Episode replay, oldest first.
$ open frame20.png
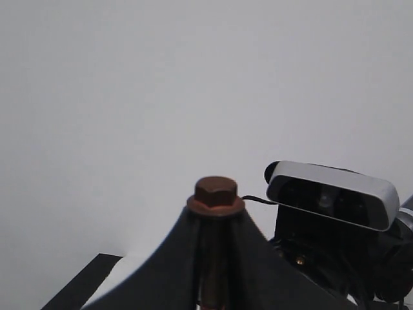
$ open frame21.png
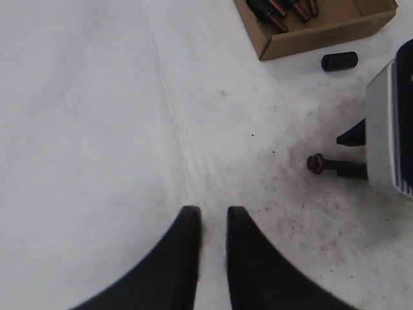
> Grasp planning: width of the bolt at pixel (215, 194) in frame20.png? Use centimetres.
1.5
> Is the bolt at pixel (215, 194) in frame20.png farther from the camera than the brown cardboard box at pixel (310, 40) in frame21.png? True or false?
False
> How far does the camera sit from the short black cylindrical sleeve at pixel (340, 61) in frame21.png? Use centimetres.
34.7
